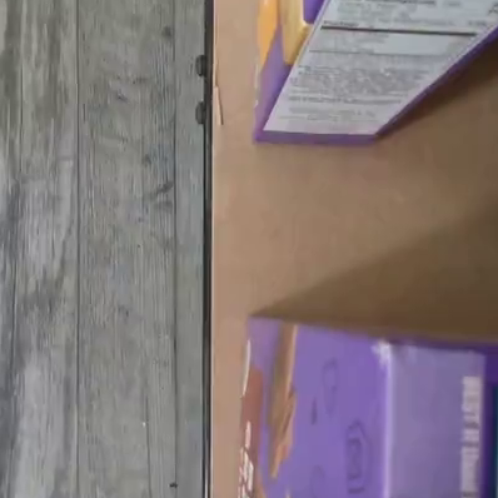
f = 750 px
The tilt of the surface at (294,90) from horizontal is 90 deg.
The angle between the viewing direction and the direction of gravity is 5 deg.
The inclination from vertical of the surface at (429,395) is 84 deg.
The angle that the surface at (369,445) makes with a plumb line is 4 deg.
